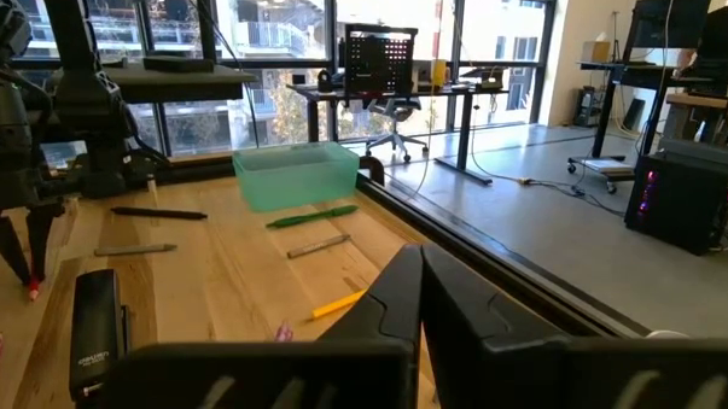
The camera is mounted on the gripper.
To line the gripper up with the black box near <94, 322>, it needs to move 0.225 m left.
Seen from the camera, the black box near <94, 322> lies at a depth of 0.284 m.
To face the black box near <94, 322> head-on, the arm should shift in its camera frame down.
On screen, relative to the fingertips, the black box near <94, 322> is lower.
